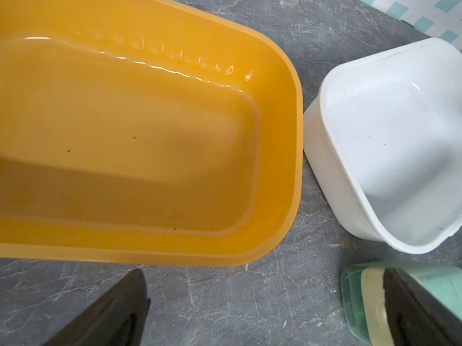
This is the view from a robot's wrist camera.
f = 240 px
**If the white bin at <408, 156> gets towed away from the middle of the image, which side goes last, left or right?
(A) right
(B) left**
(B)

**If you stood in front of the camera looking at it, would the yellow tub at <109, 111> be on your right?
(A) no
(B) yes**
(B)

**If you guide a person facing the camera toward the yellow tub at <109, 111> by clock directions, with 12 straight ahead, is it closer to 9 o'clock or 3 o'clock?
(A) 9 o'clock
(B) 3 o'clock**
(B)

